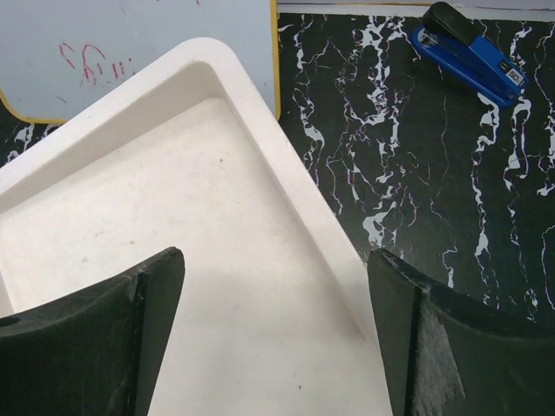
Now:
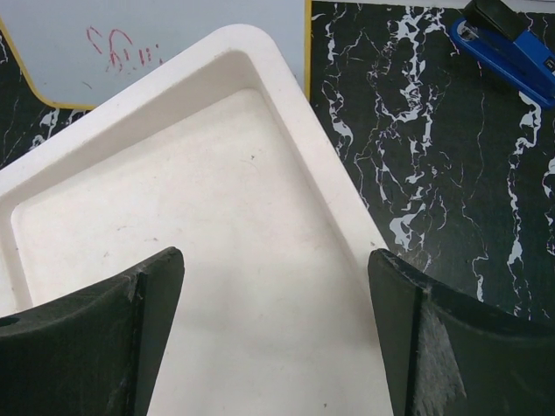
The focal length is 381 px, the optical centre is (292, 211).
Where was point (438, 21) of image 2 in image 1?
[399, 29]
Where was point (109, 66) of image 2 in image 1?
[83, 81]
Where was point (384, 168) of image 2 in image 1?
[355, 169]
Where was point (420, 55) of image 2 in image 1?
[384, 61]
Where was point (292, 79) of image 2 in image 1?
[252, 86]
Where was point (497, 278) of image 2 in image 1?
[466, 269]
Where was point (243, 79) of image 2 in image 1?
[208, 88]
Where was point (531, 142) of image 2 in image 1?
[491, 140]
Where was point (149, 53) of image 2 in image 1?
[122, 67]
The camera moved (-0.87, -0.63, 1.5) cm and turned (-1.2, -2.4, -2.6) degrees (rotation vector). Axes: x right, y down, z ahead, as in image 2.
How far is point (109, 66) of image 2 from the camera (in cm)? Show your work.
In image 1: (83, 81)
Lens distortion: small
Corrected for the turn = (83, 81) rotated by (1.2, 2.4, 2.6) degrees = (108, 66)
Disparity in x = 108 - 109 = -1 px, too small to triangulate
Depth by eye: about 43.0 cm
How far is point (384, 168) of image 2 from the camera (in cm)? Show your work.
In image 1: (355, 169)
Lens distortion: small
Corrected for the turn = (355, 169) rotated by (1.2, 2.4, 2.6) degrees = (374, 164)
Disparity in x = 374 - 384 = -10 px
Pixels from centre = 374 - 292 = 82 px
Depth = (focal length * move right - pixels from centre * move ahead) / disparity = (381 * (-0.87) - 82 * 1.5) / (-10) = (-331.47 - 123) / (-10) = -454.47 / (-10) = 45.4 cm
